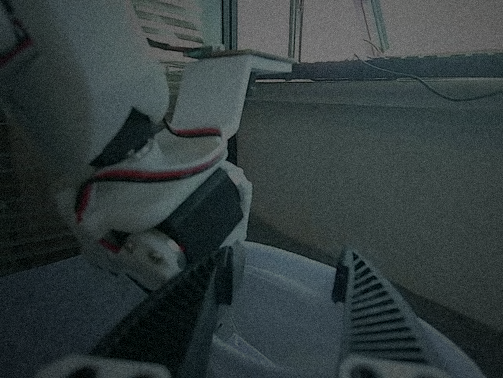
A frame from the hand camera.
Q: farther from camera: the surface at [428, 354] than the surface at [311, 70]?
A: No.
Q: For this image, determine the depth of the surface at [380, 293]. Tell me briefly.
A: Roughly 9.9 centimetres from the viewpoint.
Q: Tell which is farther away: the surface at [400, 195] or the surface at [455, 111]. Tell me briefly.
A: Probably the surface at [400, 195].
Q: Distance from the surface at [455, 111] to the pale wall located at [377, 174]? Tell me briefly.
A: Around 12.3 centimetres, point to point.
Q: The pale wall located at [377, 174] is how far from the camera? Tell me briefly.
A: 47.5 centimetres, roughly.
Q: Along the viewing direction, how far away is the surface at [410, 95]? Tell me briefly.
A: I'd say 40.5 centimetres.
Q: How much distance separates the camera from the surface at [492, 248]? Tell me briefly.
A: 38.3 centimetres, roughly.
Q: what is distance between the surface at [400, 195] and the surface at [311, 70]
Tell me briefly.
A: About 21.1 centimetres, straight-line.
